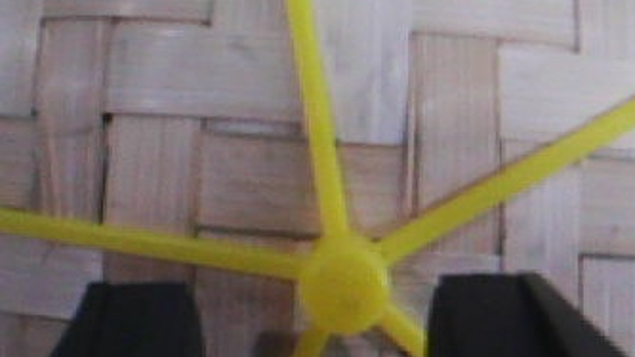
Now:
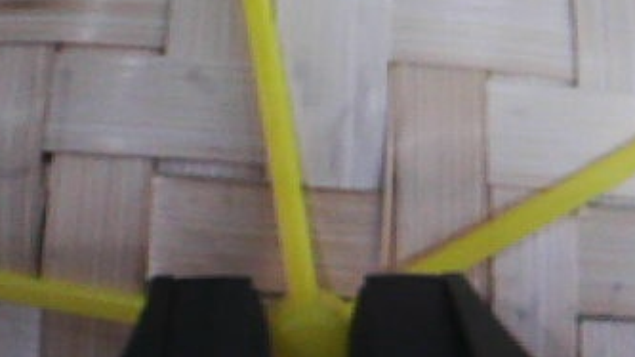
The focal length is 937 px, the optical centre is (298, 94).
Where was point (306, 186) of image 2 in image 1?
[338, 141]
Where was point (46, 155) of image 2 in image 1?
[106, 116]
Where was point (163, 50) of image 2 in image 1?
[209, 23]
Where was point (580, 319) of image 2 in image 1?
[582, 257]
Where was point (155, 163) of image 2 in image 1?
[204, 122]
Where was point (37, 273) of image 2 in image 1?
[99, 220]
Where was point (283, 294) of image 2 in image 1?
[319, 236]
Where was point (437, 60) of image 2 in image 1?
[454, 29]
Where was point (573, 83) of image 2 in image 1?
[575, 49]
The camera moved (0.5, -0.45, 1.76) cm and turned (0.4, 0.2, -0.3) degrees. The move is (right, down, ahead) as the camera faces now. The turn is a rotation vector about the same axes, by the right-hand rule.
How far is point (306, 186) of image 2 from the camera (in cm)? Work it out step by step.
Match in image 1: (338, 141)
Lens distortion: small
With the camera's turn undone = (338, 141) rotated by (-0.4, -0.2, 0.3) degrees = (334, 148)
Disparity in y = 148 - 186 = -38 px
Pixels from centre = 148 - 94 = 54 px
Depth = (focal length × move down - pixels from centre × move ahead) / disparity = (937 × (-0.45) - 54 × 1.76) / (-38) = (-421.65 - 95.04) / (-38) = -516.69 / (-38) = 13.6 cm
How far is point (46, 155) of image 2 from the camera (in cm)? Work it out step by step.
Match in image 1: (106, 116)
Lens distortion: small
With the camera's turn undone = (106, 116) rotated by (-0.4, -0.2, 0.3) degrees = (102, 122)
Disparity in x = 102 - 46 = 56 px
Pixels from centre = 102 - 298 = -196 px
Depth = (focal length × move right - pixels from centre × move ahead) / disparity = (937 × 0.5 - (-196) × 1.76) / 56 = (468.5 - (-344.96)) / 56 = 813.46 / 56 = 14.5 cm
